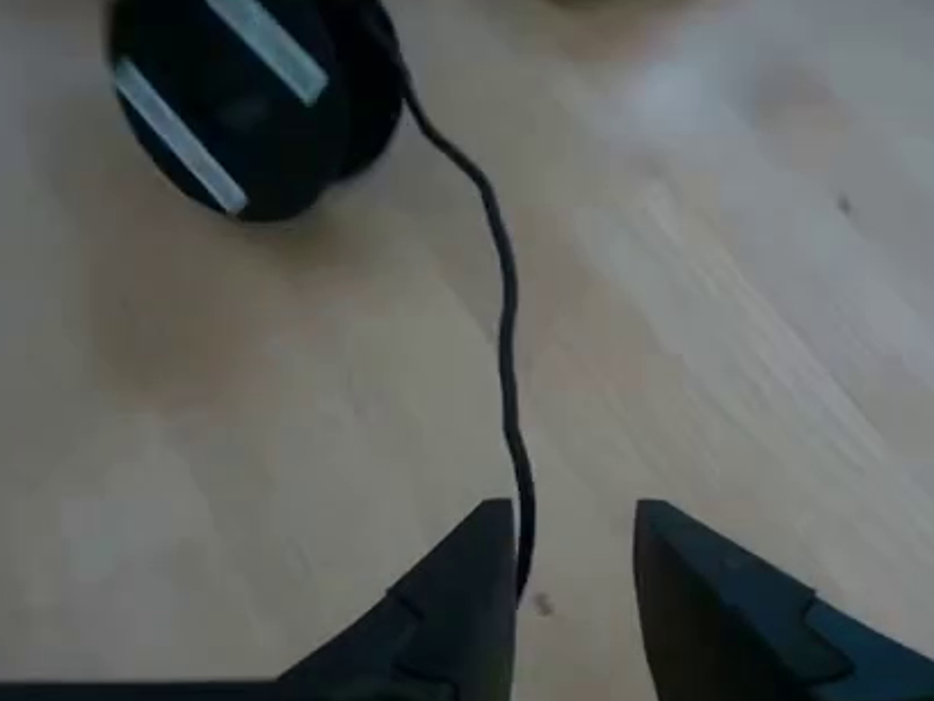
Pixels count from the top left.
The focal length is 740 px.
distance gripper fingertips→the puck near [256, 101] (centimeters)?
I estimate 13.3cm.
